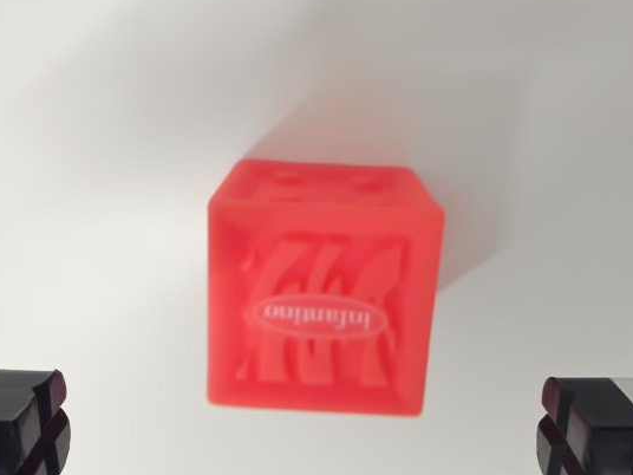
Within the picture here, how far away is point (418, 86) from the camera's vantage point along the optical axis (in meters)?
0.173

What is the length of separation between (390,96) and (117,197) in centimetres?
8.8

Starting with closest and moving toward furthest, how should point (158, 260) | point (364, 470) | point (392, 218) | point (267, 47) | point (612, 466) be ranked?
point (612, 466)
point (392, 218)
point (267, 47)
point (158, 260)
point (364, 470)

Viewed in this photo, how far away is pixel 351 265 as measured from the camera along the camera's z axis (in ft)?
0.457

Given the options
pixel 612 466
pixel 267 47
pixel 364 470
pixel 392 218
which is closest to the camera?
pixel 612 466

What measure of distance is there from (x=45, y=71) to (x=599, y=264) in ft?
0.579

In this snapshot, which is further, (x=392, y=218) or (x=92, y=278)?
(x=92, y=278)

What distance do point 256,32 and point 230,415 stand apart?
0.126 metres

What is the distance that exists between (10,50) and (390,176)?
0.113 metres

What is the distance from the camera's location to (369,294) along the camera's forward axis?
14.1 cm

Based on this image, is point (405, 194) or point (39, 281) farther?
point (39, 281)

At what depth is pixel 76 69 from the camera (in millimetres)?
171

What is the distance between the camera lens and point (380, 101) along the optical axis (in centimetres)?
17.4

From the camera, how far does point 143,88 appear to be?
173 millimetres

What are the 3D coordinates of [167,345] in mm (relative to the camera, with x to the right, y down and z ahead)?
(-49, 36, 199)

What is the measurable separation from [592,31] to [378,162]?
0.069 metres

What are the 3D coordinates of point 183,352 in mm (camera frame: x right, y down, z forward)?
(-44, 38, 199)

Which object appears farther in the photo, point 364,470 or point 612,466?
point 364,470

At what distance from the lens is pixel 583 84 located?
172 millimetres

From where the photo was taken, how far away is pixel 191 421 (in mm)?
208

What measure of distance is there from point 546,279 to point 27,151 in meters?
0.164

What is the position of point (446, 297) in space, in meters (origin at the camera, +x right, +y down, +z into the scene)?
(0.042, 0.019, 0.193)

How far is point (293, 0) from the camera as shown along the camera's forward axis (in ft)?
0.542
